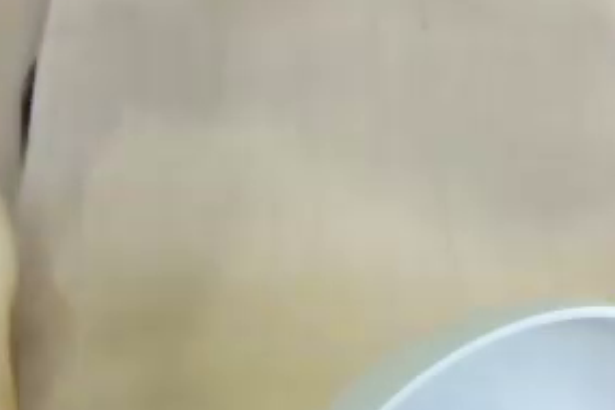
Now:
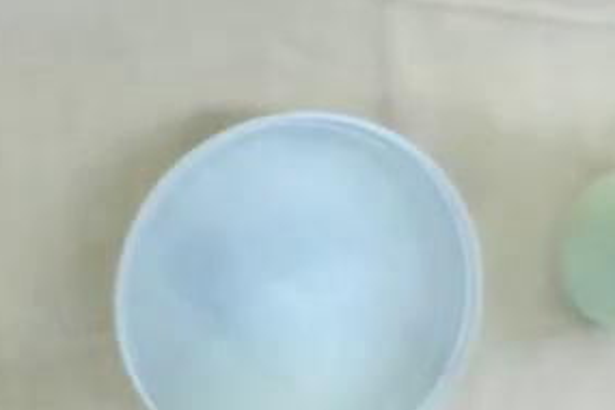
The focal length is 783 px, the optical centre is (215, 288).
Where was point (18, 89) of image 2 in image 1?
[134, 170]
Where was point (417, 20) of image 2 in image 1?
[403, 133]
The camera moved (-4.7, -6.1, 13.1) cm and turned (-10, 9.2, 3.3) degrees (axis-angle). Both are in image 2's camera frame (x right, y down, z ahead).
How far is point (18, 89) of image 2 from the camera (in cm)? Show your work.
Match in image 1: (134, 170)
Lens distortion: too large to triangulate
Depth by eye ≈ 24.8 cm
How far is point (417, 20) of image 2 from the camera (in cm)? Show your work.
Match in image 1: (403, 133)
Lens distortion: too large to triangulate
Depth by eye ≈ 27.9 cm
